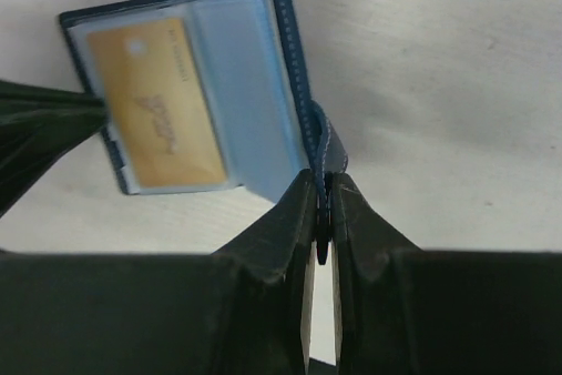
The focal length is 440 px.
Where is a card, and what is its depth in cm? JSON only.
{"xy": [143, 60], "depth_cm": 20.8}
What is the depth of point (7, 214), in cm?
27.6
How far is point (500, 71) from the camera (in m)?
0.195
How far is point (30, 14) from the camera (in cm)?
22.0
